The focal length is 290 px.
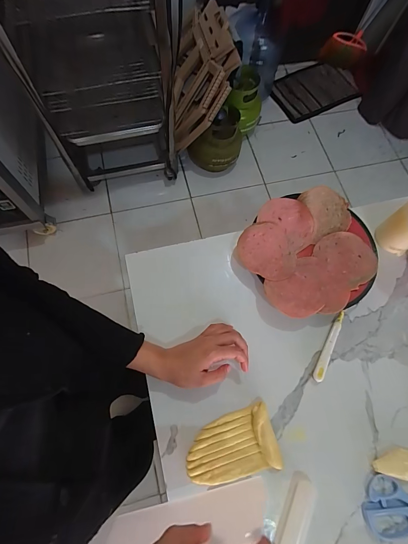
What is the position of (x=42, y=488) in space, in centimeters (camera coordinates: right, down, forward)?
(-12.5, 16.7, 22.7)

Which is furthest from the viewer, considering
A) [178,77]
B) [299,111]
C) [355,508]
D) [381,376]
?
[299,111]

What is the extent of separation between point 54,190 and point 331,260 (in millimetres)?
1582

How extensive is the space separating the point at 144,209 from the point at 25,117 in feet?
2.24

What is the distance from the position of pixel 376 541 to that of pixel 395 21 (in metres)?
2.28

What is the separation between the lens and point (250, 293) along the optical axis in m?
0.49

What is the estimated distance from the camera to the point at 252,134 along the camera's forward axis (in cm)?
169.6

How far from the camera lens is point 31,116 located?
1.38 metres

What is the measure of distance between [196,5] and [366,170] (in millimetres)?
1254

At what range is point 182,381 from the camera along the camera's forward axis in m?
0.40

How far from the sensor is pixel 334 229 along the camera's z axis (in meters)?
0.53

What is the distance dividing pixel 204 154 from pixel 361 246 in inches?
43.42

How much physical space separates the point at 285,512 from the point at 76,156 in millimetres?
1406

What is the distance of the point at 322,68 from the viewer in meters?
1.88

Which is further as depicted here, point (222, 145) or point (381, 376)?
point (222, 145)

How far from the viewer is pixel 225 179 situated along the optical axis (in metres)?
1.63

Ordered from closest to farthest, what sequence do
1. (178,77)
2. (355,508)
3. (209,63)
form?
1. (355,508)
2. (209,63)
3. (178,77)

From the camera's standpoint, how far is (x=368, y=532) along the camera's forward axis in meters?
0.39

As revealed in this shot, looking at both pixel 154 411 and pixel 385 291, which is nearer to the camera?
pixel 154 411

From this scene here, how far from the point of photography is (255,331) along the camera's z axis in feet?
1.56

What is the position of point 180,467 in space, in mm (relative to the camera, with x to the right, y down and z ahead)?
(-32, 269, 405)

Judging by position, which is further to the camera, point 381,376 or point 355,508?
point 381,376

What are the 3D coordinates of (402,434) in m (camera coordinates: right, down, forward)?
(0.289, 0.237, 0.429)
